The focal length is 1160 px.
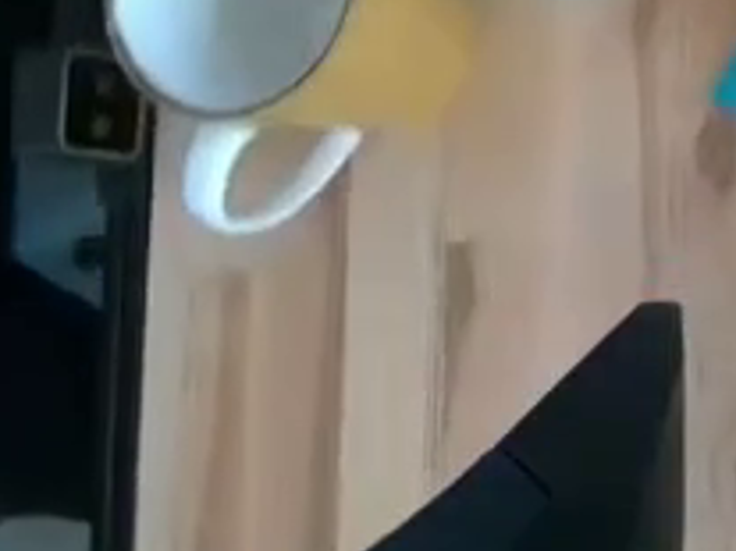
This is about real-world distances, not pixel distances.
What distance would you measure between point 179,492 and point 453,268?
0.155 metres

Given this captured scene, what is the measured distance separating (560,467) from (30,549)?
153.9 cm

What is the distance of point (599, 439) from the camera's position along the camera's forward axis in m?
0.075

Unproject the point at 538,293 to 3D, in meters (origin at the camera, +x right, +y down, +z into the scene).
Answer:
(0.068, 0.007, 0.459)

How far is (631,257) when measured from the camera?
441 mm

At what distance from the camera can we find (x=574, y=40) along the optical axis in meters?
0.452

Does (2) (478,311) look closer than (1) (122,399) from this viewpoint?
Yes

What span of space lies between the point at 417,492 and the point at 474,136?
14.4 centimetres

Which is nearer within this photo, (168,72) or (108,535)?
(168,72)

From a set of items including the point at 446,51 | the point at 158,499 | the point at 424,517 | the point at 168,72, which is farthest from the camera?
the point at 158,499

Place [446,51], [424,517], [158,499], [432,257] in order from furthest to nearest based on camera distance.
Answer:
1. [158,499]
2. [432,257]
3. [446,51]
4. [424,517]

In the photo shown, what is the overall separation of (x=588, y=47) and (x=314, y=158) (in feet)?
0.378

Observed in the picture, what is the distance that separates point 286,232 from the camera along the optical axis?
511mm

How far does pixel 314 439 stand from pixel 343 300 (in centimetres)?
5.8

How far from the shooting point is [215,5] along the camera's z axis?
418mm

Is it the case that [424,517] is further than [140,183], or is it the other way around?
[140,183]

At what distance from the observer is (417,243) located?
0.483m

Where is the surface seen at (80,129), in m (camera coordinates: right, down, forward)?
(-0.112, -0.060, 0.502)

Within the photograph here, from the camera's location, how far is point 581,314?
1.479 feet

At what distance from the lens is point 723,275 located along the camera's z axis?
424 millimetres

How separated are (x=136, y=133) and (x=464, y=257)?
0.155 meters

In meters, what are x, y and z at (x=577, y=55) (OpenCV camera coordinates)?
(0.083, -0.087, 0.451)

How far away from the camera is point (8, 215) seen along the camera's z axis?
0.989 m
